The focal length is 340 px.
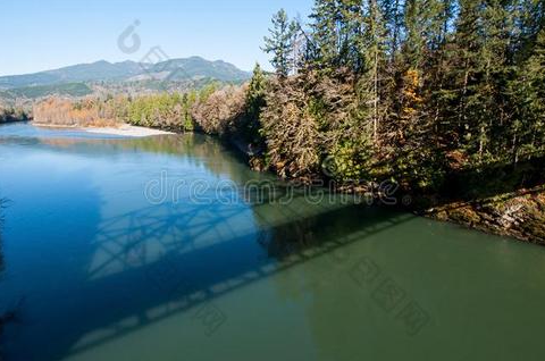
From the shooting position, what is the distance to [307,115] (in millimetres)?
30150

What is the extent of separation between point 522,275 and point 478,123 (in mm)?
10166

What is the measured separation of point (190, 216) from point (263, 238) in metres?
6.34

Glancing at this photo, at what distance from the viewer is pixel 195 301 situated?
45.2 feet

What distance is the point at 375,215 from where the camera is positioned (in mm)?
23433

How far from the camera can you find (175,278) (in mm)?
15564

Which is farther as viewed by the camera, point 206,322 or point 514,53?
point 514,53

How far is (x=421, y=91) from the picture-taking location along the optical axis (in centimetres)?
2608

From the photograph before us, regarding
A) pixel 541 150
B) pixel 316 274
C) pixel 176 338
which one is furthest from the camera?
pixel 541 150

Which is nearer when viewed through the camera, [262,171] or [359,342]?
[359,342]

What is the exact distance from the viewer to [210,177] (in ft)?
121

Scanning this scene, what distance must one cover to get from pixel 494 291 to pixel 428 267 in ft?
9.16

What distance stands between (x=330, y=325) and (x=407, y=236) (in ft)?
30.5

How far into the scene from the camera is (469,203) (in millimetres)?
21060

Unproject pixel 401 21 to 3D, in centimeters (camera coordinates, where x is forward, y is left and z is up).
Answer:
(3050, -1146, 1421)

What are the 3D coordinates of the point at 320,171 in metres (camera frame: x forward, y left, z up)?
(30.83, -4.31, 0.77)

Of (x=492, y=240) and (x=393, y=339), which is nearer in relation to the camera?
(x=393, y=339)

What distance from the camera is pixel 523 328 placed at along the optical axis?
39.6ft

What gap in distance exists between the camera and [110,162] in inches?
1791

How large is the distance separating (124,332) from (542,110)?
2320 centimetres

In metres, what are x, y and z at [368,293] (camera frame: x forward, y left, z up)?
(14.81, -4.08, -4.81)

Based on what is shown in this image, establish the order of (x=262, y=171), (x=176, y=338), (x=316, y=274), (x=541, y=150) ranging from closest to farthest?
(x=176, y=338)
(x=316, y=274)
(x=541, y=150)
(x=262, y=171)

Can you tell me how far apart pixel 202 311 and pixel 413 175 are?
683 inches
